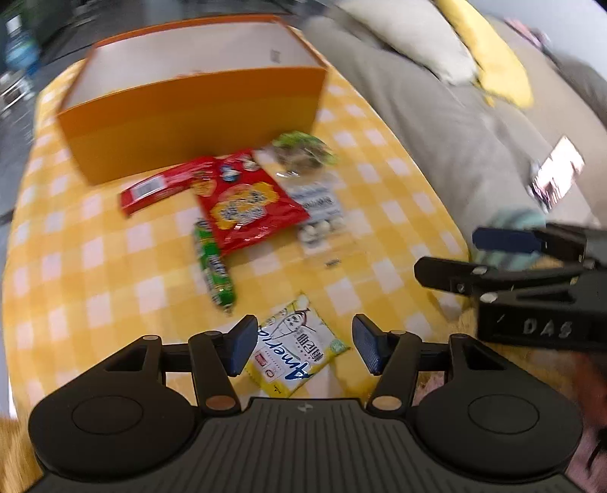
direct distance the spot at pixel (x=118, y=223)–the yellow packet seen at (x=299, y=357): 23.1 cm
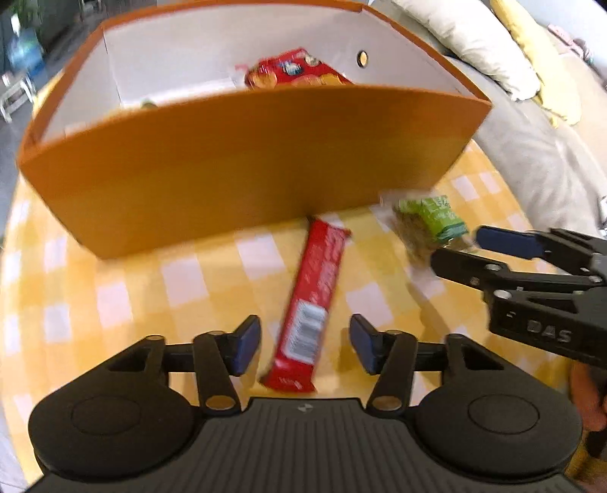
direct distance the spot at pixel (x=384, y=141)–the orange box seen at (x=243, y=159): 8.6 cm
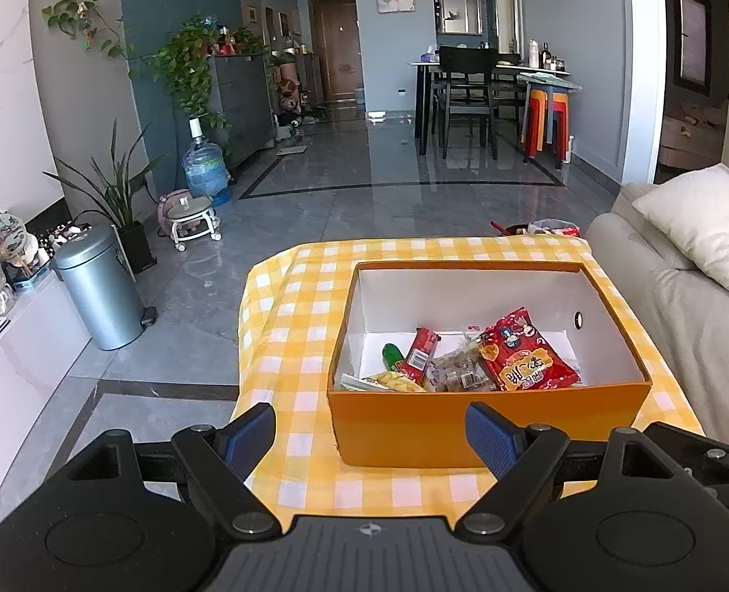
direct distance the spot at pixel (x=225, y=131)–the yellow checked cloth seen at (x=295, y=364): 247.6 cm
